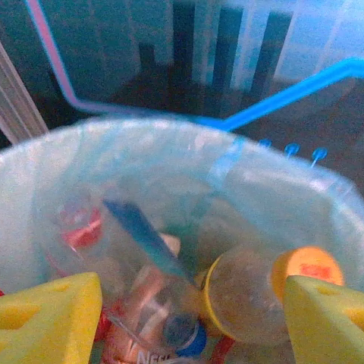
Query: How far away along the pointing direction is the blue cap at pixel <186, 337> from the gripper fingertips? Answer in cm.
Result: About 7.6 centimetres.
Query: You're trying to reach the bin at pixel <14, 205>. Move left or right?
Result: Confirmed: left.
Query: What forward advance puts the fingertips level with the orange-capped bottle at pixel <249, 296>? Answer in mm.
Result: 64 millimetres.
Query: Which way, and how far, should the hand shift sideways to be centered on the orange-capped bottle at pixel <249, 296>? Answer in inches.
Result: Just about 1.4 inches to the right.
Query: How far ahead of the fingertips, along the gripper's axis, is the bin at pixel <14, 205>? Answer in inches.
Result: Something like 3.3 inches.
